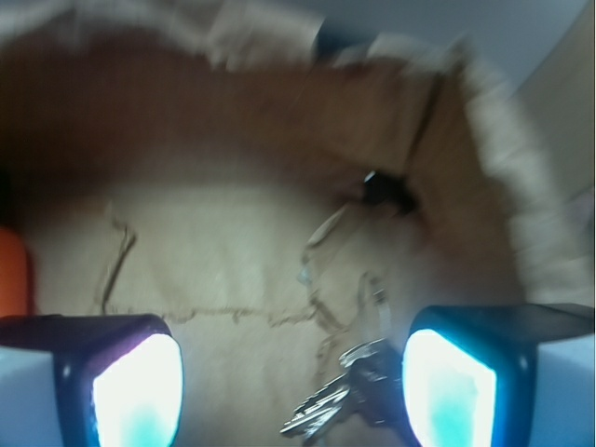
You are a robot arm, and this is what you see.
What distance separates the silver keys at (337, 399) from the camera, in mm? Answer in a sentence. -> The distance from the camera to the silver keys at (337, 399) is 144 mm.
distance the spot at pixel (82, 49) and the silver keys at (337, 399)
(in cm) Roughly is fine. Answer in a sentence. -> The real-world distance between the spot at pixel (82, 49) and the silver keys at (337, 399) is approximately 18 cm.
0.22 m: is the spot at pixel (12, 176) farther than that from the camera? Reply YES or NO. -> NO
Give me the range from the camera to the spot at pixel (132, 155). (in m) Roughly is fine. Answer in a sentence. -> Measured from the camera, the spot at pixel (132, 155) is 0.16 m away.
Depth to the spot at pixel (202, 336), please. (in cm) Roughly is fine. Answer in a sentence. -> The distance between the lens and the spot at pixel (202, 336) is 15 cm.
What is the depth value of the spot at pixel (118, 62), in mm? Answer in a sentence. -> In camera coordinates, the spot at pixel (118, 62) has a depth of 117 mm.
